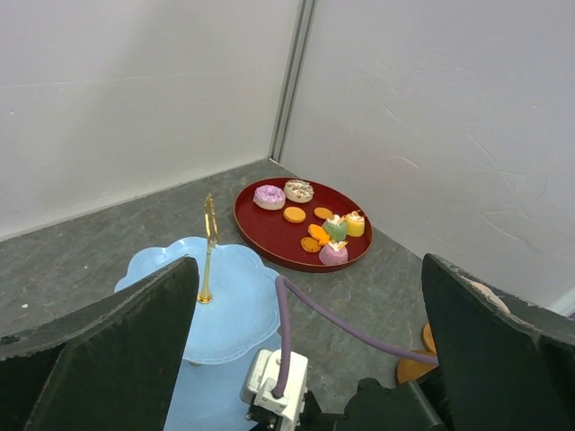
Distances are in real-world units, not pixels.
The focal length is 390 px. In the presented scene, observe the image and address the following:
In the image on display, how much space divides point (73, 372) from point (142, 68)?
71.9 cm

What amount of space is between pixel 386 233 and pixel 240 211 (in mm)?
354

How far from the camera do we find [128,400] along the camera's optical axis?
0.10m

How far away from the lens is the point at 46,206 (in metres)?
0.70

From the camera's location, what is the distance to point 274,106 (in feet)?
3.25

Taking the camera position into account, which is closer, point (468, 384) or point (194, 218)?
point (468, 384)

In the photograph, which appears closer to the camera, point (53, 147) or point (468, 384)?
point (468, 384)

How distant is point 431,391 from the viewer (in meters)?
0.29

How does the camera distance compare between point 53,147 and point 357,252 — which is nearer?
point 53,147

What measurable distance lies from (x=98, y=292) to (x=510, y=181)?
73.2 centimetres

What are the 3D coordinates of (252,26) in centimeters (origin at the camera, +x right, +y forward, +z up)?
(-7.3, 81.4, 39.4)

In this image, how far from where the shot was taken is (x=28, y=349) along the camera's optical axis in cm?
6.9

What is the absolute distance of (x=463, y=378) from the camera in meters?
0.10

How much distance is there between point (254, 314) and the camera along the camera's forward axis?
0.38 m

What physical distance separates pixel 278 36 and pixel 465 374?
89.8cm

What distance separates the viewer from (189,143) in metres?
0.86

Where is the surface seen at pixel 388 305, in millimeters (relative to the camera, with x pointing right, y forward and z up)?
(186, 702, -166)

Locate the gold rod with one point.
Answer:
(212, 241)
